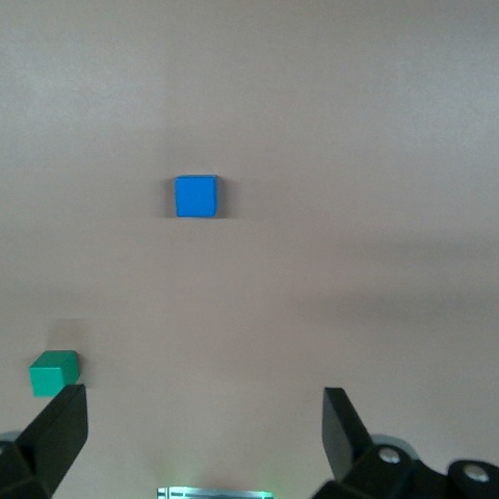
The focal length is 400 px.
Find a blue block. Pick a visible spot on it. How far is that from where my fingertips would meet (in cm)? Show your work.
Where the fingertips would meet: at (209, 397), depth: about 16.4 cm
Blue block: at (194, 189), depth: about 50.2 cm
Ahead = object depth - fingertip depth = 50.2 - 16.4 = 33.8 cm
Right of the fingertips: about -4.0 cm
Down from the fingertips: about -13.6 cm
Total distance = sqrt(ahead^2 + right^2 + down^2) = sqrt(33.8^2 + (-4.0)^2 + (-13.6)^2) = 36.7 cm
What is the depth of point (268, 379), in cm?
62.4
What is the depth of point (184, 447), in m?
0.661
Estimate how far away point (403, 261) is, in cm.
56.9
